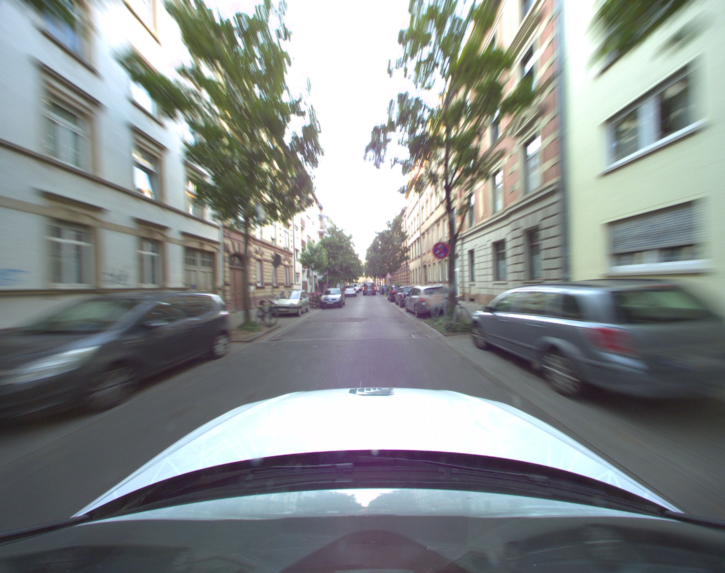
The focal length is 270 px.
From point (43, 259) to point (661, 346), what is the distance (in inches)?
476

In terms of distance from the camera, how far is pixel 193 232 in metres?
12.9

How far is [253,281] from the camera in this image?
63.0 feet

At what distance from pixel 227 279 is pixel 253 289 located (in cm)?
363

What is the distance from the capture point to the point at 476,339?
6.41 meters

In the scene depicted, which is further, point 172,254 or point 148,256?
point 172,254

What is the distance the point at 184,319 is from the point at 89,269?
19.0 ft

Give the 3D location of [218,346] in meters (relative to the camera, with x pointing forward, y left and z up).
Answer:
(6.35, 3.50, -1.43)

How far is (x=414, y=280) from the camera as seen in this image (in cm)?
3917

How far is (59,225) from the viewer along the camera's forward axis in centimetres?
745

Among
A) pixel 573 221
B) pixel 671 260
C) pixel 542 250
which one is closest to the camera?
pixel 671 260

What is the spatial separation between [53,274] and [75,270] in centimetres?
111

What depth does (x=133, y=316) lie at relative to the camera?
4205 millimetres

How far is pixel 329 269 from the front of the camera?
37981mm

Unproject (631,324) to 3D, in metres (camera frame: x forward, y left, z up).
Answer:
(2.94, -2.87, -0.42)

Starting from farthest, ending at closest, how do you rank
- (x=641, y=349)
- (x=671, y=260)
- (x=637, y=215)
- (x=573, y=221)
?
(x=573, y=221)
(x=637, y=215)
(x=671, y=260)
(x=641, y=349)

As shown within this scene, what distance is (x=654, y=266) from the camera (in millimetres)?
6503

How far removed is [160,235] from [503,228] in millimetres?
15154

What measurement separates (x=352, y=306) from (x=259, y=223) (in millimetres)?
9089

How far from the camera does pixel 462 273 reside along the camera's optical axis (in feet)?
62.3

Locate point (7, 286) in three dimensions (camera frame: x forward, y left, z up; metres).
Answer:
(6.20, 8.24, -0.04)

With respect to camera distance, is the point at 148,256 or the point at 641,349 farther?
the point at 148,256

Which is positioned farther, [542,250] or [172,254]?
[172,254]
